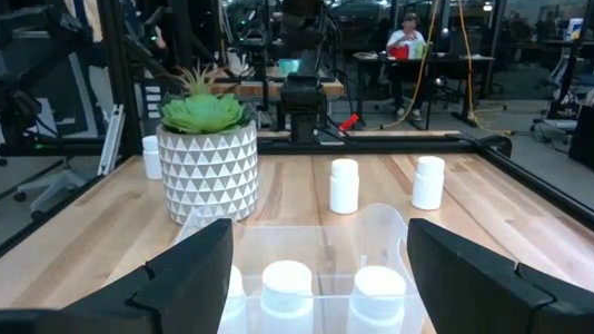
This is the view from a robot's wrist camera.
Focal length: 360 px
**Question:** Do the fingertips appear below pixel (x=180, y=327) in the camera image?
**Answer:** nope

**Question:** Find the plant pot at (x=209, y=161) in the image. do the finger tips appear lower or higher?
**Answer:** lower

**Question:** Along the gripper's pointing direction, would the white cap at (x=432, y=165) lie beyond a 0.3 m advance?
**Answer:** yep

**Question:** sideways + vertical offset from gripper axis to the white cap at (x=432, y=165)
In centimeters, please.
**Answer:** right by 17.8 and down by 10.4

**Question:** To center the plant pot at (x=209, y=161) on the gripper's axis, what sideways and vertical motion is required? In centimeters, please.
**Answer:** left by 11.5 and down by 8.0

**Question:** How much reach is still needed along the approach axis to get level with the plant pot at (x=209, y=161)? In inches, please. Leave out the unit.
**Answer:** 12.7

